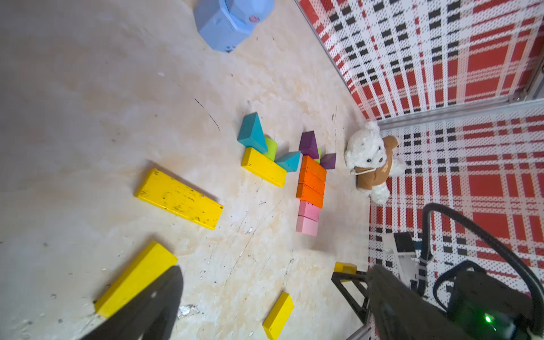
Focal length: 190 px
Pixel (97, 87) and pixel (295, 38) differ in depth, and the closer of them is pixel (97, 87).
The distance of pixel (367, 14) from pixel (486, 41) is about 12.1 inches.
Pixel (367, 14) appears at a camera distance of 19.1 inches.
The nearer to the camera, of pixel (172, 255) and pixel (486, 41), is pixel (172, 255).
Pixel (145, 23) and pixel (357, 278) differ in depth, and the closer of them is pixel (145, 23).
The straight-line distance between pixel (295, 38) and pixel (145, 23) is 12.2 inches.
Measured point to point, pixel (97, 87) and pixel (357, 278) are 16.0 inches apart.
